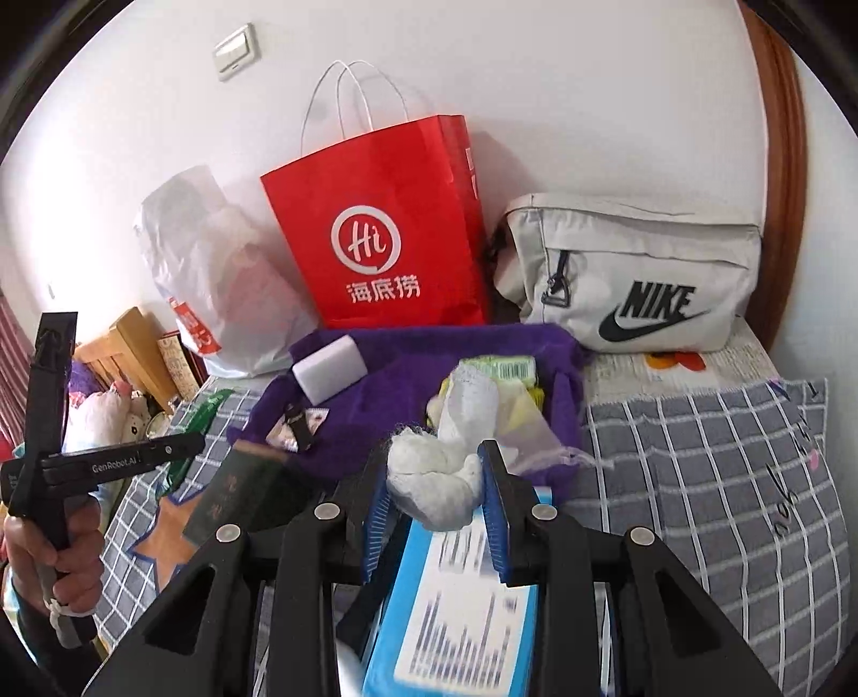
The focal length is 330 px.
For grasp planning: is the width of the white block @ (335, 366) less than 1 inch?
Answer: no
As the camera sees it, how much left or right, up or down, and forward or back does the red bag @ (379, 216) need to travel to get to the white block @ (335, 366)? Report lengths in inches.
Answer: left by 2.3 inches / down by 6.3 inches / forward by 2.1 inches
